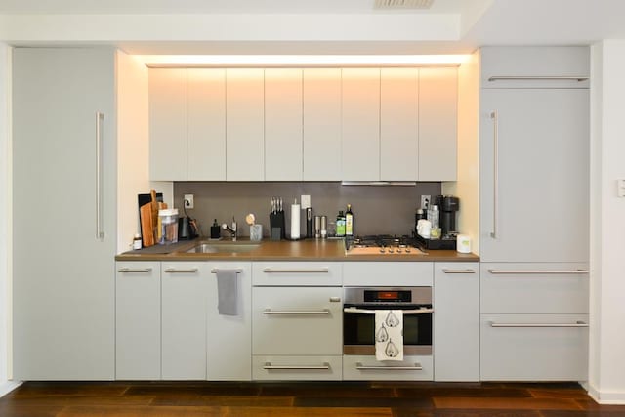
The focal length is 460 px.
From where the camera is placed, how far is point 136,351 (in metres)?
2.94

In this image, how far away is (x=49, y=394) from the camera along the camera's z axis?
2.89 m

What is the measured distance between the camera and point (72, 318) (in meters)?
2.92

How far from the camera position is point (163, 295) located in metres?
2.93

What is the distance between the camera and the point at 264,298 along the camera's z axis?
2932 mm

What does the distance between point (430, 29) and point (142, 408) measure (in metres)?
2.83

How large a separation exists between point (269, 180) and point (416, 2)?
154 cm

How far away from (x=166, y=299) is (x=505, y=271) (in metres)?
2.14

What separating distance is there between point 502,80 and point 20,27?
2957mm

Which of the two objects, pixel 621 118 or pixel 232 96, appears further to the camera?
pixel 232 96

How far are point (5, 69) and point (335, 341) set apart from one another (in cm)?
265

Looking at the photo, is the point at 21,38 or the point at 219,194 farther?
the point at 219,194

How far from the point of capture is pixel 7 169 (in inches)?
113

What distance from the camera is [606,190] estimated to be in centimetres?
280

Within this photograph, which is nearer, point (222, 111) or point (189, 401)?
point (189, 401)

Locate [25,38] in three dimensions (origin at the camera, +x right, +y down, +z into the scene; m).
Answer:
(-1.72, -1.02, 2.78)

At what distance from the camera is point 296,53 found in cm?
303

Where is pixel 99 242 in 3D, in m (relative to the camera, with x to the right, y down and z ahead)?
(-1.34, 0.22, 2.92)

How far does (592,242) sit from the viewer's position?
2.88m

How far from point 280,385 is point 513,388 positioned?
4.89 ft

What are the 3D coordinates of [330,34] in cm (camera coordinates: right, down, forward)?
(11, -105, 279)
